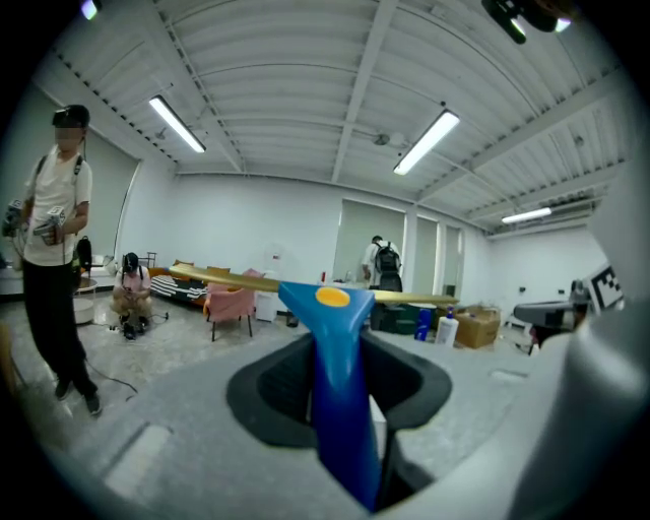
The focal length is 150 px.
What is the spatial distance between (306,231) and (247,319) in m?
1.896

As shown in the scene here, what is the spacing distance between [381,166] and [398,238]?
161.1cm

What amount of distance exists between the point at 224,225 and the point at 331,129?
2557mm

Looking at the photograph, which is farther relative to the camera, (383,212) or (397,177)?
(383,212)

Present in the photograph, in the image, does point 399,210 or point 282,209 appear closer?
point 282,209

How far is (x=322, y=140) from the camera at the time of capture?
193.9cm

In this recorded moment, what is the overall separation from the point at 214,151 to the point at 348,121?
256.6 cm

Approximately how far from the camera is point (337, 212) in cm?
303.1

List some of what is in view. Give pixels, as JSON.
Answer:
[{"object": "person", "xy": [60, 219]}]

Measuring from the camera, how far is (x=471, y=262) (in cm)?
342.0

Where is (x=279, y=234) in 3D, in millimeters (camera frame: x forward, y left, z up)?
(2814, 1015, 460)

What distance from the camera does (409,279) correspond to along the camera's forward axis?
10.229 ft

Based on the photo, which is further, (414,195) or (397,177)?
(414,195)

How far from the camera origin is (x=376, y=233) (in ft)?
10.517

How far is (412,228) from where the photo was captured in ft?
10.567

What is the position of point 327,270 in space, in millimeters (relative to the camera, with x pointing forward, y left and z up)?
(2924, 105, -241)

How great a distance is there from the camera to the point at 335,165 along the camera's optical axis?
2285 millimetres

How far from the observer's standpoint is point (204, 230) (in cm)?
255.4
